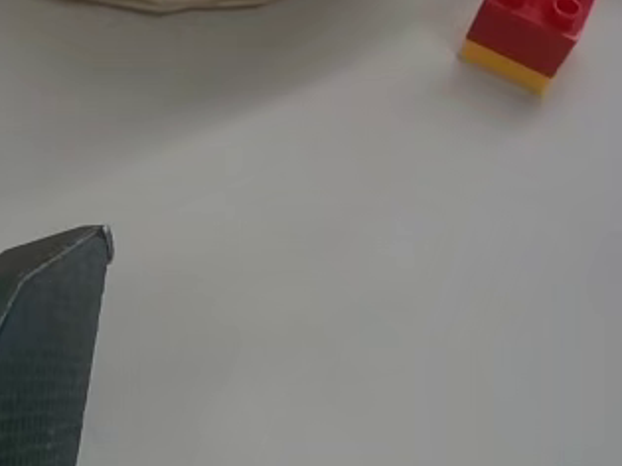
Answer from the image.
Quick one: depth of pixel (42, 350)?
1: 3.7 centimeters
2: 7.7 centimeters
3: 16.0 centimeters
2
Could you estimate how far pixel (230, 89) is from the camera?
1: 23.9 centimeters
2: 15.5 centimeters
1
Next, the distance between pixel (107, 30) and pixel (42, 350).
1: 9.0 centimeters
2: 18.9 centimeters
2
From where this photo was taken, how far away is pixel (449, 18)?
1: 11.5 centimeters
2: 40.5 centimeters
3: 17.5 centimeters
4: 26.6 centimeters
4
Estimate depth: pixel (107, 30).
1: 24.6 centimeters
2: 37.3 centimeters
1
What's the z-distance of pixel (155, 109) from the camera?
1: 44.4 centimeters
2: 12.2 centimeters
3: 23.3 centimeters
3
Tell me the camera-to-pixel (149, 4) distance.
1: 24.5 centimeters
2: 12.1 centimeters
1
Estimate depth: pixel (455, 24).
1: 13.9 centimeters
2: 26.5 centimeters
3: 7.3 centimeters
2
